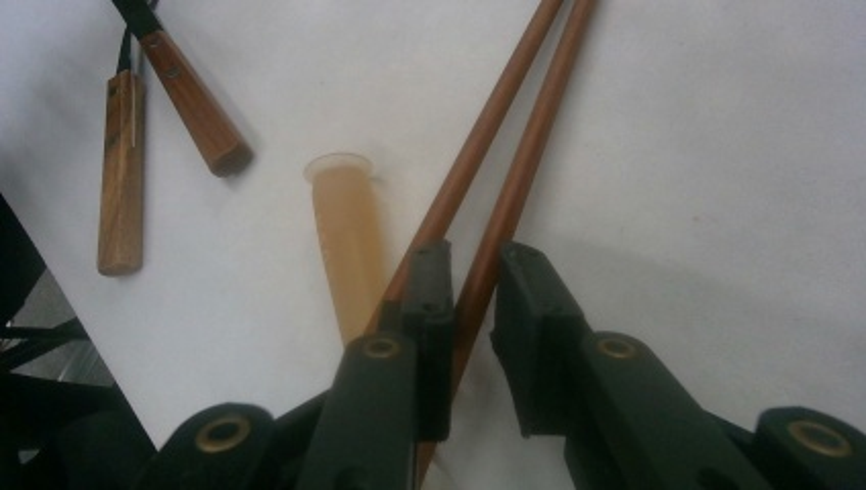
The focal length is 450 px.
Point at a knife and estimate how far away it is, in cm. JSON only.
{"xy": [223, 148], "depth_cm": 16.4}
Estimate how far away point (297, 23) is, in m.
0.179
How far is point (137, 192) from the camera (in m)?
0.193
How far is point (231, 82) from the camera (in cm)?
18.8
